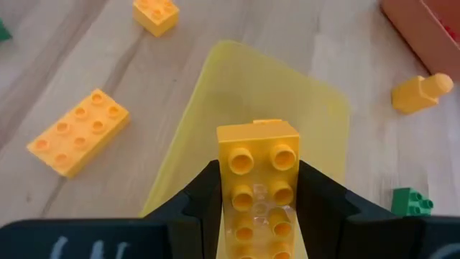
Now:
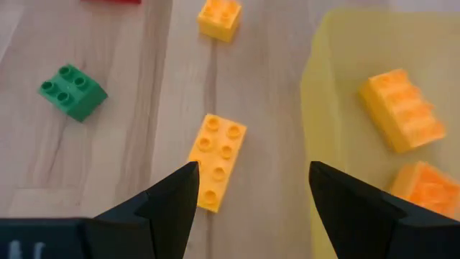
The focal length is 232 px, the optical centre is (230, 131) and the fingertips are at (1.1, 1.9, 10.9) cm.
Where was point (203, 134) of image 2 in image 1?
[82, 104]
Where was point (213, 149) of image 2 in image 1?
[85, 120]
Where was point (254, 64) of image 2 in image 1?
[171, 64]
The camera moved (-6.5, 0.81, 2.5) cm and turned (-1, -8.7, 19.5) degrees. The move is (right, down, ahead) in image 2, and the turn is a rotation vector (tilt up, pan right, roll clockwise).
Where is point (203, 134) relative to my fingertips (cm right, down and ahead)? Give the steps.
Match in image 1: (82, 104)
Lens distortion: small
Without the rotation = (82, 104) rotated by (1, 8.7, -19.5) degrees = (126, 144)
Shift in x = 126 − 203 = -77 px
Pixels from centre = 126 − 230 = -104 px
Depth = (focal length × move right − pixels from centre × move ahead) ÷ shift = (232 × (-6.5) − (-104) × 2.5) ÷ (-77) = (-1508 − (-260)) ÷ (-77) = -1248 ÷ (-77) = 16.2 cm
Right of the camera = (x − centre x) × depth ÷ focal length = (203 − 230) × 16.2 ÷ 232 = -1.9 cm
Down from the camera = (y − centre y) × depth ÷ focal length = (134 − 131) × 16.2 ÷ 232 = 0.2 cm
From the fingertips = (right, down, depth) − fingertips = (-1.9, 0.2, 16.2) − (1.1, 1.9, 10.9) = (-3.0, -1.7, 5.3) cm
Would the fingertips close on that exact spot? no
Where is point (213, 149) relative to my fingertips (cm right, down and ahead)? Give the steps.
Match in image 1: (85, 120)
Lens distortion: small
Without the rotation = (85, 120) rotated by (1, 8.7, -19.5) degrees = (133, 157)
Shift in x = 133 − 213 = -80 px
Pixels from centre = 133 − 230 = -97 px
Depth = (focal length × move right − pixels from centre × move ahead) ÷ shift = (232 × (-6.5) − (-97) × 2.5) ÷ (-80) = (-1508 − (-242.5)) ÷ (-80) = -1265.5 ÷ (-80) = 15.8 cm
Right of the camera = (x − centre x) × depth ÷ focal length = (213 − 230) × 15.8 ÷ 232 = -1.2 cm
Down from the camera = (y − centre y) × depth ÷ focal length = (149 − 131) × 15.8 ÷ 232 = 1.2 cm
From the fingertips = (right, down, depth) − fingertips = (-1.2, 1.2, 15.8) − (1.1, 1.9, 10.9) = (-2.3, -0.7, 4.9) cm
Would the fingertips close on that exact spot? no
